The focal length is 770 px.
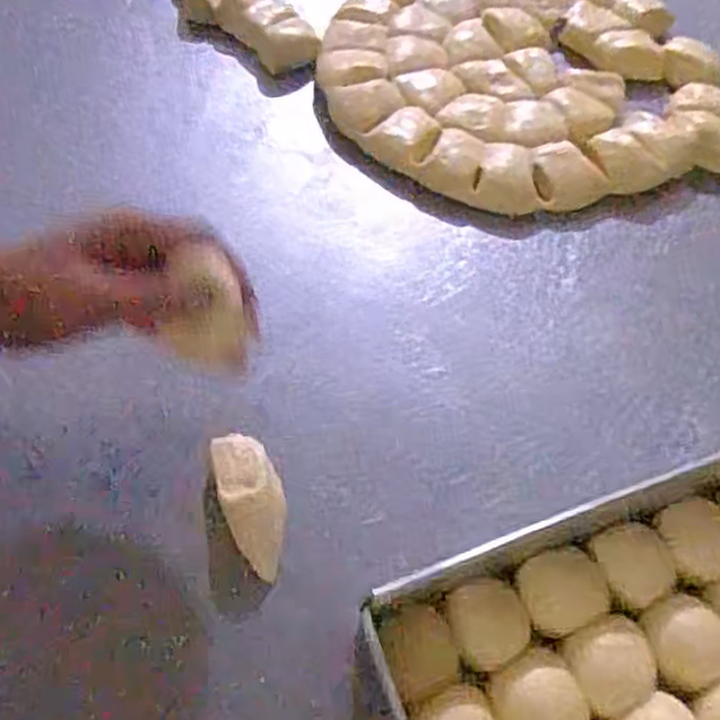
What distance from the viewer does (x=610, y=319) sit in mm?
511

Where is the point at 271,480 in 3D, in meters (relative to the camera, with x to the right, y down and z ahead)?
(-0.046, 0.062, 0.403)

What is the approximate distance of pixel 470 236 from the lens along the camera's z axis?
526mm

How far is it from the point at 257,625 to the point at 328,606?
37 mm

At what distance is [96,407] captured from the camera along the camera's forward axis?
0.38 meters

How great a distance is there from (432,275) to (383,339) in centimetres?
6.0

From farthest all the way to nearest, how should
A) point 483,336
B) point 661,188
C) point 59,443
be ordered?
point 661,188
point 483,336
point 59,443

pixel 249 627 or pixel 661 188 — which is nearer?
pixel 249 627

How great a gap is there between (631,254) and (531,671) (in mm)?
287

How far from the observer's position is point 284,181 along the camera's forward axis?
53.6 cm

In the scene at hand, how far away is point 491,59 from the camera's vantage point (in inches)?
23.08

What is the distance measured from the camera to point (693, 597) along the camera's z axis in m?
0.41

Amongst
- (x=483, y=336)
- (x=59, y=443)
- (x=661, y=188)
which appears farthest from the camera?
(x=661, y=188)

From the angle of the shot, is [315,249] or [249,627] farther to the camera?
[315,249]

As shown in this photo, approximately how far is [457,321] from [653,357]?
0.411 feet

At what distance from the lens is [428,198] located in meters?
0.53

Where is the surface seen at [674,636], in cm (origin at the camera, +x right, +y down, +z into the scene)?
(14.6, 12.8, 38.7)

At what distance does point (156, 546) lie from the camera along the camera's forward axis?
1.304 feet

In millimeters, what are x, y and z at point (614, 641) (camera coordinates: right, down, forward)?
(116, 127, 377)

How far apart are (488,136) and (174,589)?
1.206 ft

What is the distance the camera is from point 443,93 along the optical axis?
0.57 meters

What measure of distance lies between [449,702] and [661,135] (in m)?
0.42
